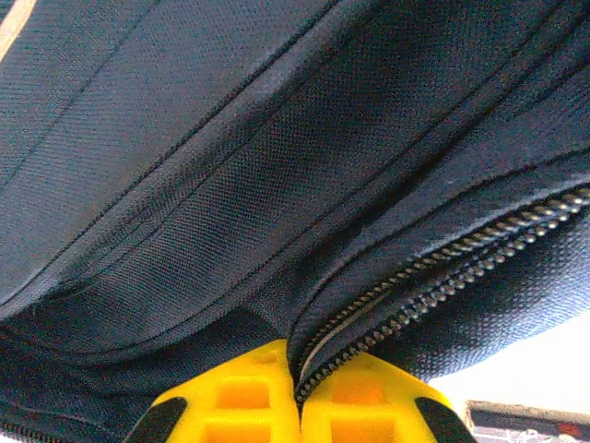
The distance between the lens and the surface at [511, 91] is 0.08 m.
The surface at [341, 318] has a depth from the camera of 0.07 m.
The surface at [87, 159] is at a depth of 0.10 m.
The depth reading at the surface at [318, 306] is 0.07 m.
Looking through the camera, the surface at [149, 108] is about 0.09 m away.
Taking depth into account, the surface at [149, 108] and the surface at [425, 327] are 0.08 m apart.
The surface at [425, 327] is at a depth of 0.08 m.
